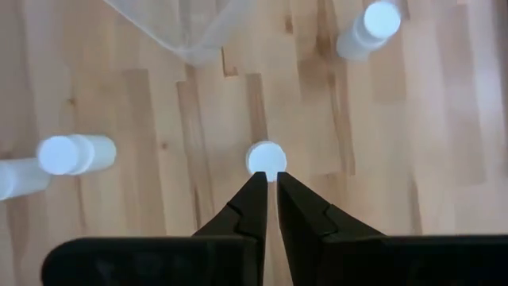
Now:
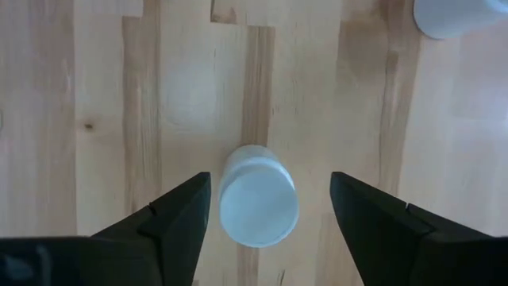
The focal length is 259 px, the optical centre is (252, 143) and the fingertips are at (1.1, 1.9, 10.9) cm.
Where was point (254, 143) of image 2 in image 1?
[261, 140]
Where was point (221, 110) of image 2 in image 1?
[238, 124]
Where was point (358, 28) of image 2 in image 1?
[308, 63]
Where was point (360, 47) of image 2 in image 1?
[311, 73]
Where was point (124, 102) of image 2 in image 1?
[182, 129]
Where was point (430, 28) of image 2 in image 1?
[348, 56]
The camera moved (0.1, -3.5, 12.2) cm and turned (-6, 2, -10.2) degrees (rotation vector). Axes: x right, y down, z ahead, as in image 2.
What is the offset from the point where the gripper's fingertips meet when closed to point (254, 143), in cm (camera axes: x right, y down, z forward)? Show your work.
Same point in image 1: (261, 140)
Lens distortion: small
With the camera's turn undone = (261, 140) rotated by (6, -2, 10.2) degrees = (255, 114)
Disparity in y = 114 - 143 = -29 px
Pixels from centre = 114 - 143 = -29 px
Depth = (focal length · move down - pixels from centre · move ahead) / disparity = (259 · (-3.5) - (-29) · 12.2) / (-29) = (-906.5 - (-353.8)) / (-29) = -552.7 / (-29) = 19.1 cm
Right of the camera = (x - centre x) · depth / focal length = (254 - 252) · 19.1 / 259 = 0.1 cm
Down from the camera = (y - centre y) · depth / focal length = (143 - 143) · 19.1 / 259 = 0.0 cm
From the fingertips = (right, down, depth) - fingertips = (0.1, 0.0, 19.1) - (1.1, 1.9, 10.9) = (-1.0, -1.9, 8.2) cm
If I closed now, would that point be between the fingertips? no
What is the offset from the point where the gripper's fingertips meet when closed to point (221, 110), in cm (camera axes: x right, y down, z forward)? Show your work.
Same point in image 1: (238, 124)
Lens distortion: small
With the camera's turn undone = (238, 124) rotated by (6, -2, 10.2) degrees = (235, 93)
Disparity in y = 93 - 110 = -17 px
Pixels from centre = 93 - 143 = -50 px
Depth = (focal length · move down - pixels from centre · move ahead) / disparity = (259 · (-3.5) - (-50) · 12.2) / (-17) = (-906.5 - (-610)) / (-17) = -296.5 / (-17) = 17.4 cm
Right of the camera = (x - centre x) · depth / focal length = (221 - 252) · 17.4 / 259 = -2.1 cm
Down from the camera = (y - centre y) · depth / focal length = (110 - 143) · 17.4 / 259 = -2.2 cm
From the fingertips = (right, down, depth) - fingertips = (-2.1, -2.2, 17.4) - (1.1, 1.9, 10.9) = (-3.2, -4.1, 6.5) cm
If I closed now, would that point be between the fingertips? no
